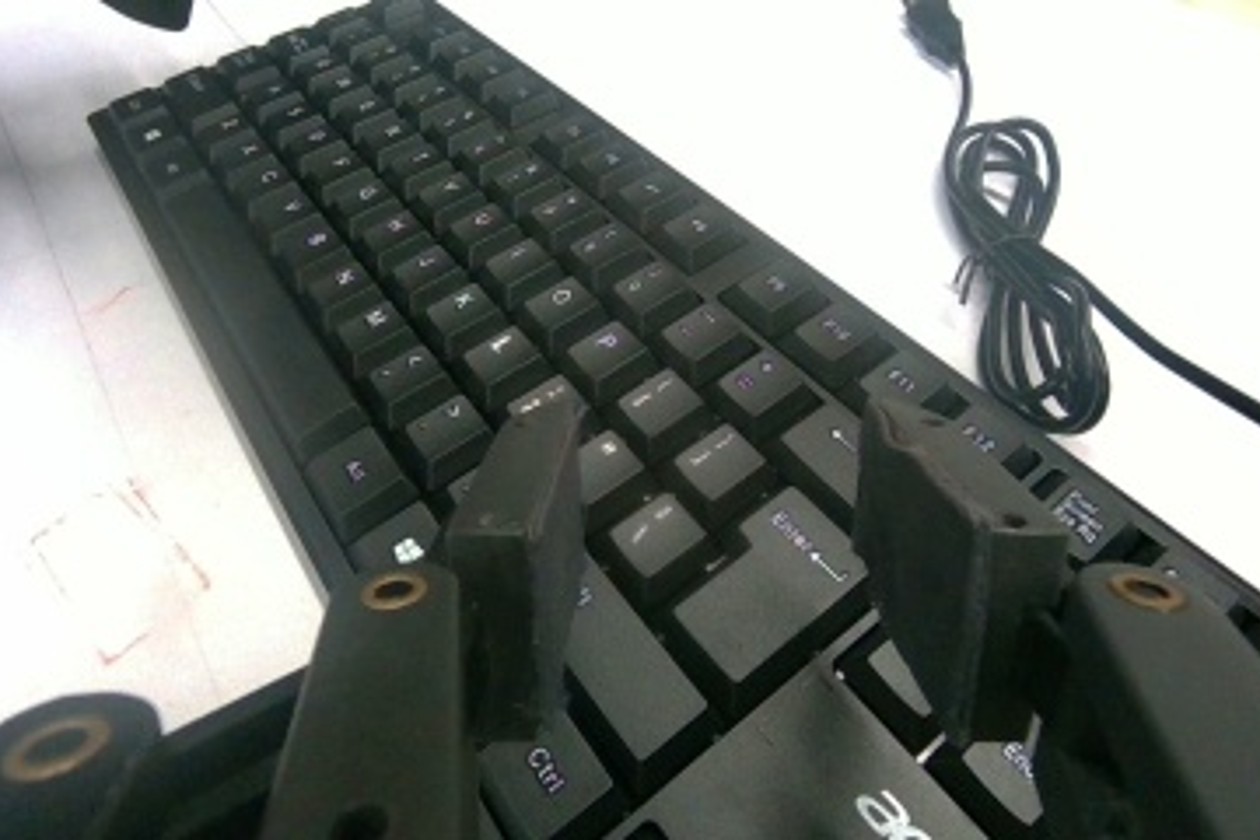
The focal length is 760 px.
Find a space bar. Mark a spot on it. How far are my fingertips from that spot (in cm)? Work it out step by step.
Where the fingertips would meet: pixel (713, 463), depth ≈ 11.2 cm
Space bar: pixel (313, 407), depth ≈ 16.5 cm
Forward = object depth - fingertip depth = 16.5 - 11.2 = 5.3 cm
Right of the fingertips ≈ -8.3 cm
Down from the fingertips ≈ -0.9 cm
Distance = √(forward² + right² + down²) = √(5.3² + (-8.3)² + (-0.9)²) = 9.9 cm
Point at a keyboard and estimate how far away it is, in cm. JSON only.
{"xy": [449, 264], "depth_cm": 18.8}
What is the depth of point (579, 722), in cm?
12.4
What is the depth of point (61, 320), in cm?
21.5
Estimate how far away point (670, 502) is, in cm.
14.2
